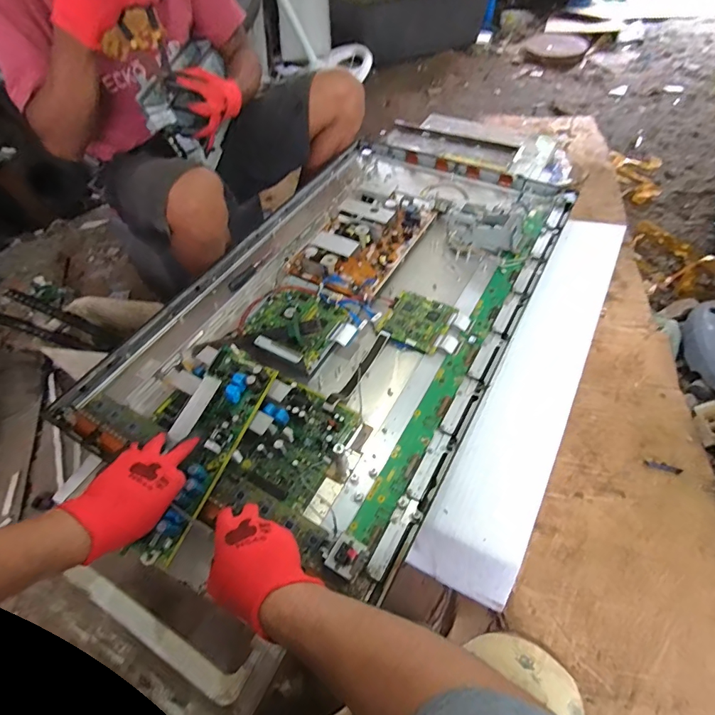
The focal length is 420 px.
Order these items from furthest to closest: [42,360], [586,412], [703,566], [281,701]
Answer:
[42,360]
[586,412]
[703,566]
[281,701]

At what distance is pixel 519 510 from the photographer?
589 millimetres

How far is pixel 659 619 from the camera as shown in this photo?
0.734 m

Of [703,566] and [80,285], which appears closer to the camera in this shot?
[703,566]

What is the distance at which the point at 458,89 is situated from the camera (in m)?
2.054

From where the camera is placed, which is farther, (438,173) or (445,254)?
(438,173)

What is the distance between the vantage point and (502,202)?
1007 mm

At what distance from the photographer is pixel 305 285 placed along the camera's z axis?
2.785 feet

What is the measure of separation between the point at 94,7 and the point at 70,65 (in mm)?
120

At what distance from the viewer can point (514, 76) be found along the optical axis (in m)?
2.077

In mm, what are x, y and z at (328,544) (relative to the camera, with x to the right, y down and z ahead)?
(-36, 233, 518)

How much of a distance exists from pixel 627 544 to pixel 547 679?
0.612 meters

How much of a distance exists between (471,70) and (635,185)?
1.178m

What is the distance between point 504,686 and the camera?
0.290 meters

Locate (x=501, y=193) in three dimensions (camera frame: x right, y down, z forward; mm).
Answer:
(354, -403, 1024)

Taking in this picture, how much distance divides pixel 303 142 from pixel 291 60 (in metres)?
1.504

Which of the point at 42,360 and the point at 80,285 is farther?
the point at 80,285

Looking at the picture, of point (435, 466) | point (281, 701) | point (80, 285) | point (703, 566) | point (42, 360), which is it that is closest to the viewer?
point (435, 466)

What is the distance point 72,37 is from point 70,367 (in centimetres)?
68.5

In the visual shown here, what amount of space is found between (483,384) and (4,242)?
1.725 m

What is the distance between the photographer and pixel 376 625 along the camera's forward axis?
0.328 metres

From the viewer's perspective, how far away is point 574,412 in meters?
1.022

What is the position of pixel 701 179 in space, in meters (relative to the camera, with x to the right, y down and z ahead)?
(1.233, -0.639, 1.495)
